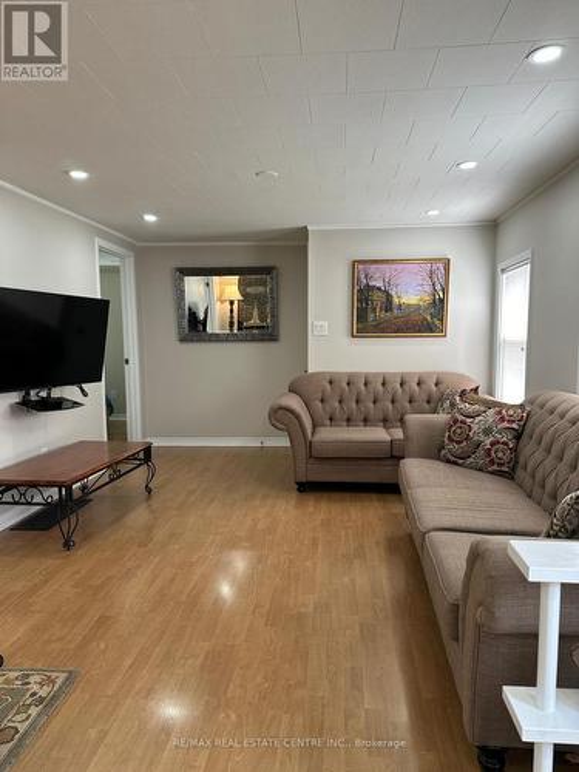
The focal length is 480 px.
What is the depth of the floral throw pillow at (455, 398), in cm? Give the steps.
Edge pixels: (438, 413), (476, 386)
Actual size ≈ 39.2 cm
Apparent size = √((476 − 438)² + (413 − 386)²) = 47 px
Depth = focal length × actual size / apparent size = 480 × 39.2 / 47 = 400.3 cm
